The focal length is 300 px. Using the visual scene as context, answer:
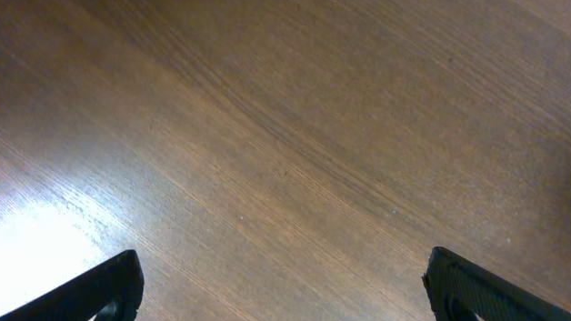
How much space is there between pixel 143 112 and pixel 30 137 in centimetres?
14.4

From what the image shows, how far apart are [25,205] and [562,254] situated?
59.1cm

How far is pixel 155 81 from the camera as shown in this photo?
1.130 ft

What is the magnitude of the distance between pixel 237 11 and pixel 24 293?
1.343ft

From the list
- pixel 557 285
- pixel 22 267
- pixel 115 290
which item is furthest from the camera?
pixel 22 267

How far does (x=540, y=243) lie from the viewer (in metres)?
0.30

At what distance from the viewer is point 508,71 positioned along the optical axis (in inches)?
12.27

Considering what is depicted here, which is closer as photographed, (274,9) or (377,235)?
(377,235)

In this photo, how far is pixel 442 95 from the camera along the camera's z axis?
31.6 cm

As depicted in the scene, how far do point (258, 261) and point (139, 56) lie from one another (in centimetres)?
27.5

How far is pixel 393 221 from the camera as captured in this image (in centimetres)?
31.1

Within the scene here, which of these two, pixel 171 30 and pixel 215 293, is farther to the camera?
pixel 171 30

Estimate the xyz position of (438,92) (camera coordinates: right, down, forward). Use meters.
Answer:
(0.166, -0.074, 0.317)

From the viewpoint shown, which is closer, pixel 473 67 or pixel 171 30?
pixel 473 67

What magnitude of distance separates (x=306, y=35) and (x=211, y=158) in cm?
17.6

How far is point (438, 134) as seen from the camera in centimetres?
31.3

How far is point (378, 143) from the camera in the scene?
12.52 inches

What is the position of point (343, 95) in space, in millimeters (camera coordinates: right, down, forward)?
(64, -71, 325)

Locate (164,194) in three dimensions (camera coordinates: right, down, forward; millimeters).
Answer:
(-137, 38, 334)

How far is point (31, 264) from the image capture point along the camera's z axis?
0.34 metres

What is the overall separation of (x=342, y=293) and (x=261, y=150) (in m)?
0.17

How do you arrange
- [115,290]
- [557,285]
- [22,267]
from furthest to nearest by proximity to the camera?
[22,267] → [557,285] → [115,290]

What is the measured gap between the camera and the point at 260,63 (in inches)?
13.21
